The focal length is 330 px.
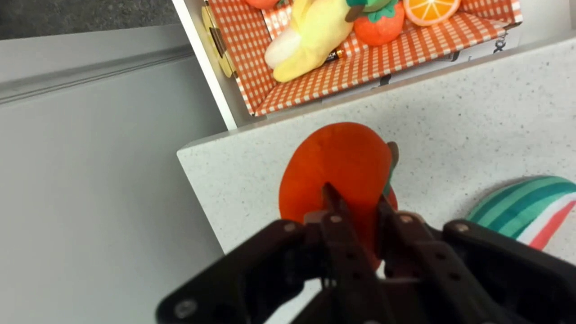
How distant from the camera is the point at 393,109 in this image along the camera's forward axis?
10.84 inches

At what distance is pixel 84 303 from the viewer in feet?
1.030

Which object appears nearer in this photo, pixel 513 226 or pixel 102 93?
pixel 513 226

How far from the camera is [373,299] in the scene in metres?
0.078

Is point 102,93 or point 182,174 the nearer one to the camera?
point 102,93

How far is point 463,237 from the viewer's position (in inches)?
4.49

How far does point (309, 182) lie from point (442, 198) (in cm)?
18.4

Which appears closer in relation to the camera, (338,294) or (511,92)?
(338,294)

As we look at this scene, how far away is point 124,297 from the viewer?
35.2 centimetres

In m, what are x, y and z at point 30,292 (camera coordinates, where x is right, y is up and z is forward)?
(-0.216, -0.108, 0.275)

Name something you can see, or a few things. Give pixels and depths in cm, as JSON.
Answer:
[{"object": "tall white panel", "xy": [113, 180], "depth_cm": 36.7}, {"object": "red checked basket", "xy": [387, 67], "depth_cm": 32.2}]

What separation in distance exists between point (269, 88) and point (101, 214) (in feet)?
0.774

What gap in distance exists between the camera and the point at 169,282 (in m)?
0.414

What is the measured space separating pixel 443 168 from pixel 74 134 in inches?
14.08

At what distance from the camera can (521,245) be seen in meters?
0.110

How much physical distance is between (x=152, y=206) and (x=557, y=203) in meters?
0.402

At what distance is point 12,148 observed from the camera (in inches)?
11.24

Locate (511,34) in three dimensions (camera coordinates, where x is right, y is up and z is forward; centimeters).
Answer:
(24.2, 13.9, 35.9)
